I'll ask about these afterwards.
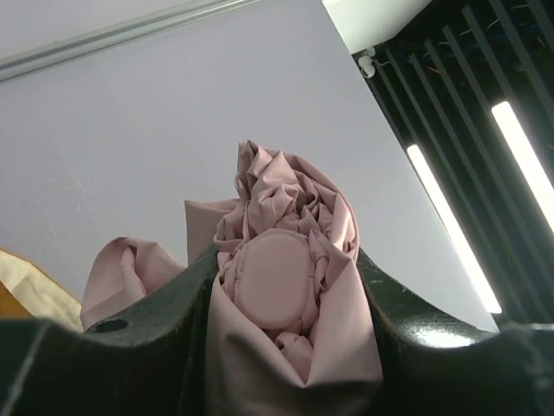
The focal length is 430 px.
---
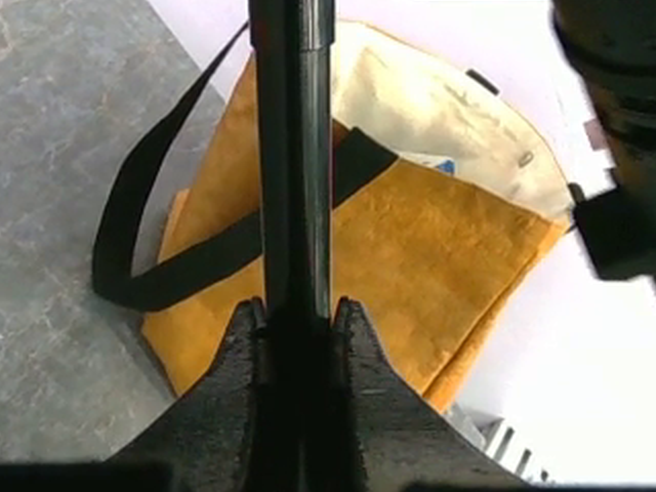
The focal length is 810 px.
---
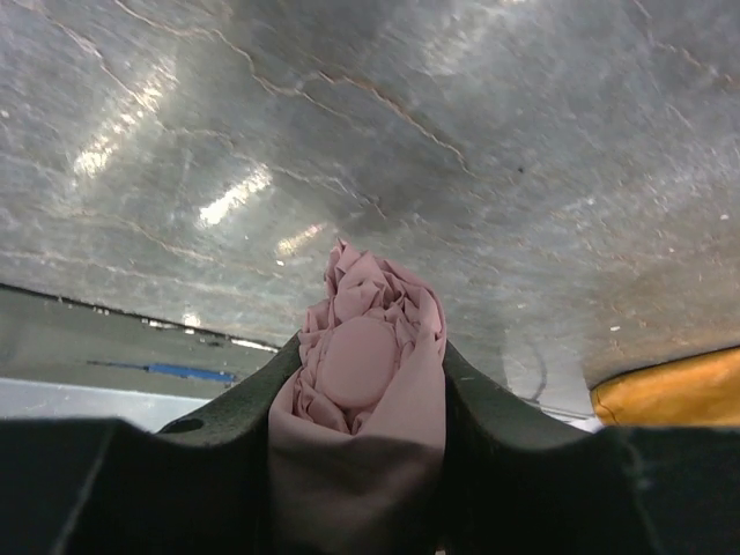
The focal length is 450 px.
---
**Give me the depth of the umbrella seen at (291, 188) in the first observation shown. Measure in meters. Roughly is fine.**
Roughly 0.12 metres

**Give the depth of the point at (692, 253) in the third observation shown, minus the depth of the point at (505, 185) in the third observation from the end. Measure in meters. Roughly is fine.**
-1.94 metres

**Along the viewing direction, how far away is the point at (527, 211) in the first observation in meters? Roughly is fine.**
Roughly 2.12 metres

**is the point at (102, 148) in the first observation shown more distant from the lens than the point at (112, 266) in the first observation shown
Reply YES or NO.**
YES

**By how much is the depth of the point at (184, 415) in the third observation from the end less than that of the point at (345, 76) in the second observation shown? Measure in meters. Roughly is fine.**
0.58 metres

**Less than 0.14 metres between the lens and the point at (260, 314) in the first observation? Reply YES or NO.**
YES

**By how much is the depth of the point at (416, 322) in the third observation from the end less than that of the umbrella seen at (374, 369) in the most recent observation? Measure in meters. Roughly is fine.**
0.02 metres

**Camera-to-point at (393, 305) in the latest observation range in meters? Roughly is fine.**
Roughly 0.11 metres

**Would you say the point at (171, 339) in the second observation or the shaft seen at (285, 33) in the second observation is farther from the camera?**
The point at (171, 339) in the second observation

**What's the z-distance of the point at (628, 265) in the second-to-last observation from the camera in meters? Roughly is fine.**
Roughly 0.22 metres

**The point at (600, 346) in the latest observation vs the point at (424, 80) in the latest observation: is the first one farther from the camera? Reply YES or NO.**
YES

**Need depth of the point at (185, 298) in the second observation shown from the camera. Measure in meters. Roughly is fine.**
Roughly 0.55 metres

